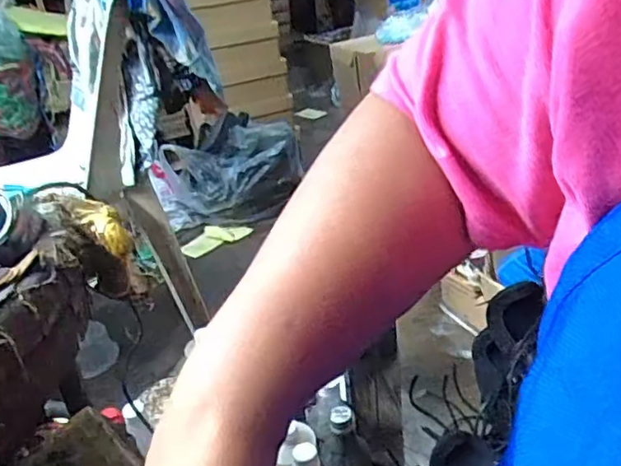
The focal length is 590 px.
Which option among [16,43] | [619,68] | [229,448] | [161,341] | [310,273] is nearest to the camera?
[619,68]

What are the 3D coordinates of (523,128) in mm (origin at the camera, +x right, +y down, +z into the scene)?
(83, -41, 230)

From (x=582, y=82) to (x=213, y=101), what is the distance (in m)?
0.90

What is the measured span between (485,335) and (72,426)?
0.53m

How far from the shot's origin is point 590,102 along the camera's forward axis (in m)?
0.17

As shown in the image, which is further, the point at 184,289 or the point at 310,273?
the point at 184,289

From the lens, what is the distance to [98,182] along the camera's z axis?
42.43 inches

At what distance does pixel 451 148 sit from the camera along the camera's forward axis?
0.866ft

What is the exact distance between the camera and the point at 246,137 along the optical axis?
65.30 inches

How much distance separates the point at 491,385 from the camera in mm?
813

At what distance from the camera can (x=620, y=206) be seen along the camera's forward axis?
0.18 meters

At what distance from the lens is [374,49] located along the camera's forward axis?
4.145 feet

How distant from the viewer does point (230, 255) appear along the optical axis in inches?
61.84

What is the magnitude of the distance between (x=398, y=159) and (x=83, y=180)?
3.010 ft

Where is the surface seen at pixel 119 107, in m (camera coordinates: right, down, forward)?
(-0.313, -0.205, 0.968)

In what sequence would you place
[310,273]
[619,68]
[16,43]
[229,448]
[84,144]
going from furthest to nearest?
[16,43] > [84,144] > [310,273] > [229,448] > [619,68]

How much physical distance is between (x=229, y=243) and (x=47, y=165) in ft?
1.88

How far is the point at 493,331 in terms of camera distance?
0.79 m

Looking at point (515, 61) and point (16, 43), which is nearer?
point (515, 61)

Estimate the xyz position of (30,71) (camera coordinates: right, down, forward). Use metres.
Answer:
(-0.744, -0.429, 1.572)

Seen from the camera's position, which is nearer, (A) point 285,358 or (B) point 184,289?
(A) point 285,358

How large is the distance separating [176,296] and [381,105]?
2.729ft

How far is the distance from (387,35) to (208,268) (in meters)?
0.73
